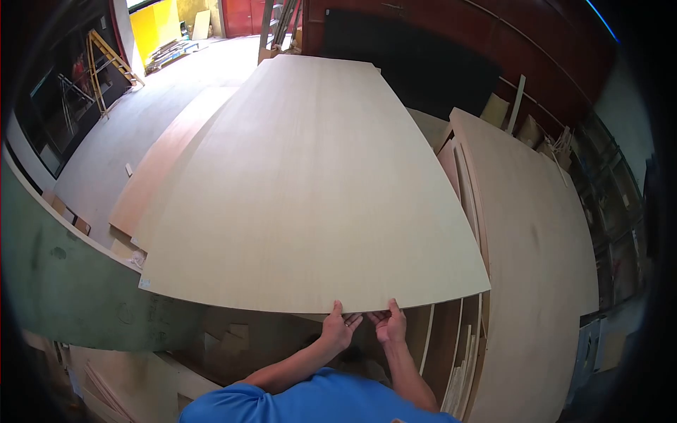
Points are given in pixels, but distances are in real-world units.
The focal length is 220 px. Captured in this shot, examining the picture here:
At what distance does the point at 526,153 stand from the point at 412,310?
1752 mm

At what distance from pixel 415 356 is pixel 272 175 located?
3.024 feet

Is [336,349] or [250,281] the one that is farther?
[250,281]

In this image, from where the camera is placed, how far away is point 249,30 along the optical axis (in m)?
5.321

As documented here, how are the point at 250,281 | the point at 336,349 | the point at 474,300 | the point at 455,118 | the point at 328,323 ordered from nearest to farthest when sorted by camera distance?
1. the point at 336,349
2. the point at 328,323
3. the point at 250,281
4. the point at 474,300
5. the point at 455,118

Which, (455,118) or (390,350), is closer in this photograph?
(390,350)

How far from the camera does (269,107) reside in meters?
1.149

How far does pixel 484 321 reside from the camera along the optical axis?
63.1 cm

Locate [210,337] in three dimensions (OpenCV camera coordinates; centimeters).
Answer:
(-83.5, 90.6, 115.7)

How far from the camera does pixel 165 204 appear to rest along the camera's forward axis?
0.762m

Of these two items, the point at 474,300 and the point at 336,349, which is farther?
the point at 474,300

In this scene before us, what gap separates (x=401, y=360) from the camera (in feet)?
1.335

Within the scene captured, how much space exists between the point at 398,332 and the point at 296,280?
11.96 inches

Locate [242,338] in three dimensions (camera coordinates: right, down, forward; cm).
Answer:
(-60.8, 91.0, 123.6)

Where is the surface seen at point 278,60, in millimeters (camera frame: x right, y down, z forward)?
(-535, -1569, 1850)

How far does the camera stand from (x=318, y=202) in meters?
0.722

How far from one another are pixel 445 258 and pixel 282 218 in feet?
1.764

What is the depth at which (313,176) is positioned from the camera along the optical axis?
0.793 metres

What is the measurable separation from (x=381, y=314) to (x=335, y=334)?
0.173 m

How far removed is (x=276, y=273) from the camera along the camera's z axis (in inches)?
22.69

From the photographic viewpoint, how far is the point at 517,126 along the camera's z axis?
7.129ft

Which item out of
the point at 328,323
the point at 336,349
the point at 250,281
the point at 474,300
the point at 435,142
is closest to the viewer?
the point at 336,349

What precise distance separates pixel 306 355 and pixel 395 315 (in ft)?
0.796
